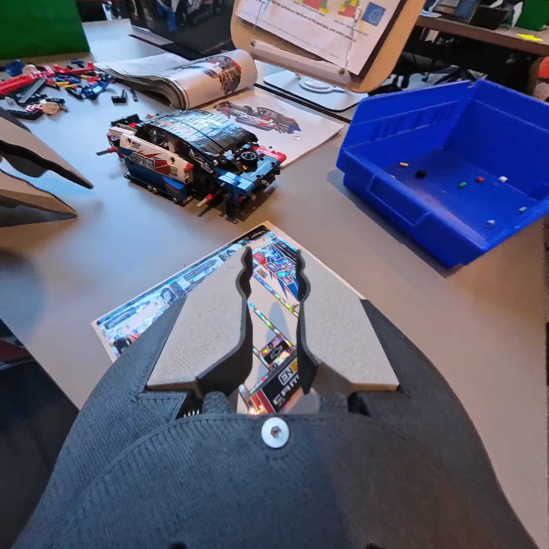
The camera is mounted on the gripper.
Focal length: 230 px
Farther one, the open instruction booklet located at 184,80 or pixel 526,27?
pixel 526,27
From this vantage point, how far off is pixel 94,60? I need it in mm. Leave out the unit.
525
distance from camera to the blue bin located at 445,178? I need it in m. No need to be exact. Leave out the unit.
0.38
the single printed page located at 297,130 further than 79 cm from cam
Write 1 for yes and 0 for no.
0
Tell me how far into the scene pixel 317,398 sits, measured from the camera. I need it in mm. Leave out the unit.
177
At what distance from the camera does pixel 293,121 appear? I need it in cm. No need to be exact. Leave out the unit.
44
